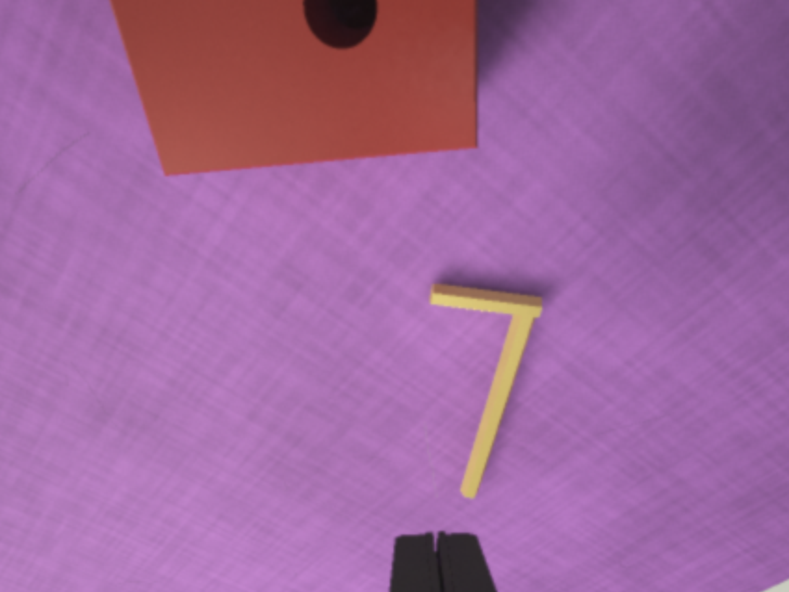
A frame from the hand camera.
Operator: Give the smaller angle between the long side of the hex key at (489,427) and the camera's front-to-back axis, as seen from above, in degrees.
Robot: 6
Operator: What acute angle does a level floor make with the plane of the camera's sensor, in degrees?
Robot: 29
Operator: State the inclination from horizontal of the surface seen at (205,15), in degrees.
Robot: 0
